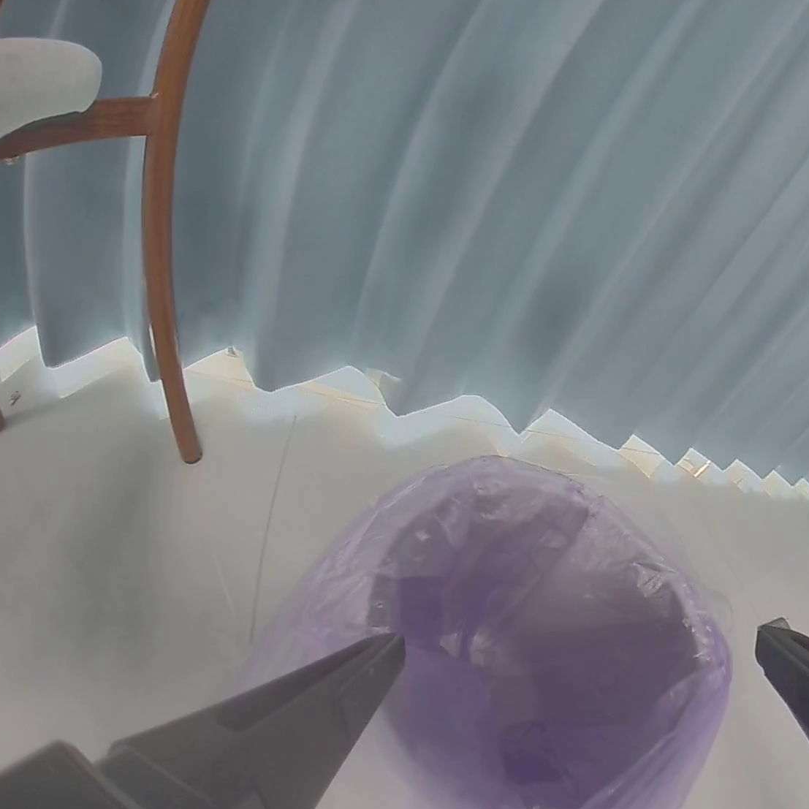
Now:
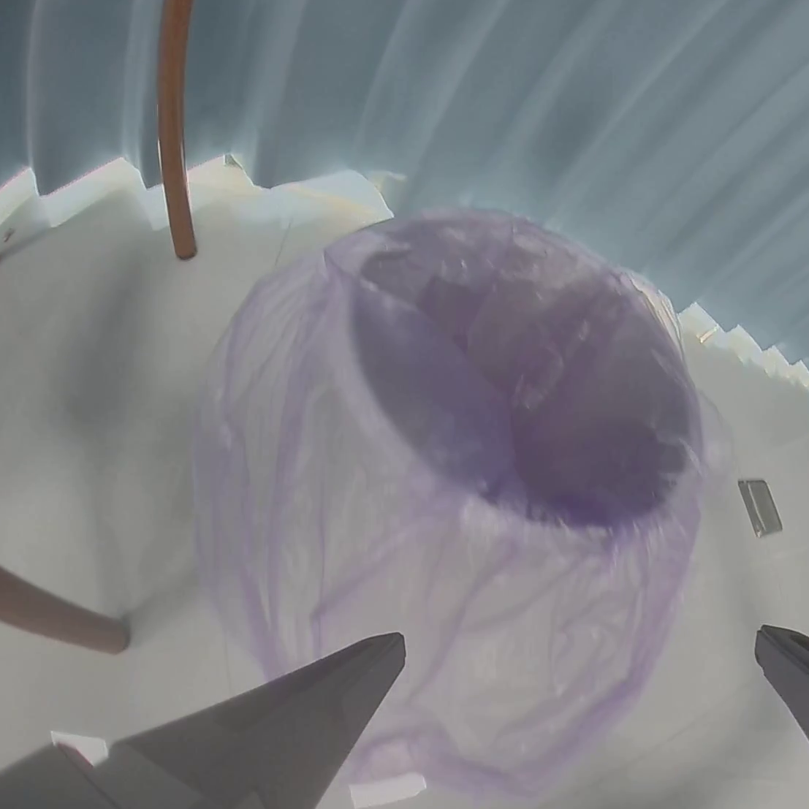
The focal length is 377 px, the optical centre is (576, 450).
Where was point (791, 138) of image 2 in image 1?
[760, 282]
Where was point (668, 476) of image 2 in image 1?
[688, 727]
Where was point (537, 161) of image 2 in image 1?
[527, 347]
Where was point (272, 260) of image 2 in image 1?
[280, 462]
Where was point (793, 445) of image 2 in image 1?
[808, 566]
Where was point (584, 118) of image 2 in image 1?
[566, 304]
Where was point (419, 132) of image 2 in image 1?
[413, 335]
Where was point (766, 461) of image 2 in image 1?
[783, 591]
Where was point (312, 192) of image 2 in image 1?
[315, 384]
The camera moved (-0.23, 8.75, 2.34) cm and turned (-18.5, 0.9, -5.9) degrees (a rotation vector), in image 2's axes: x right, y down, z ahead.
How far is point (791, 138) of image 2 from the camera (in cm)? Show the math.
In image 1: (760, 282)
Lens distortion: too large to triangulate
Estimated depth: about 49.8 cm
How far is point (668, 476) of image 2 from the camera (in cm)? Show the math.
In image 1: (688, 727)
Lens distortion: too large to triangulate
Estimated depth: about 20.9 cm
